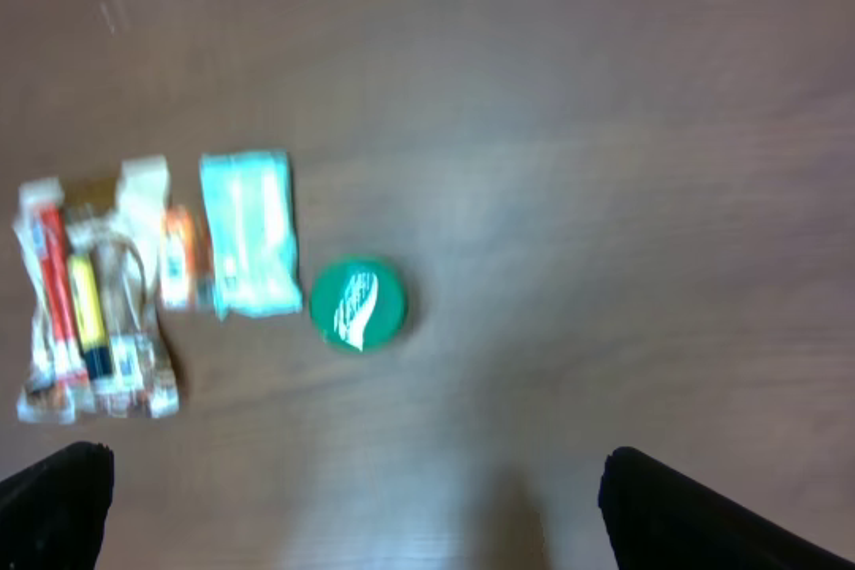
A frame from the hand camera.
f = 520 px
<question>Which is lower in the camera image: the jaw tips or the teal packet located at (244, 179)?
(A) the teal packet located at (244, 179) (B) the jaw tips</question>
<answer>(B) the jaw tips</answer>
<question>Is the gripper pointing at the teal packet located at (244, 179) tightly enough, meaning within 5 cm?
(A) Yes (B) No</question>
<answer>(B) No</answer>
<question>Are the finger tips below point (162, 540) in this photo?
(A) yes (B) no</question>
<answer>(B) no</answer>
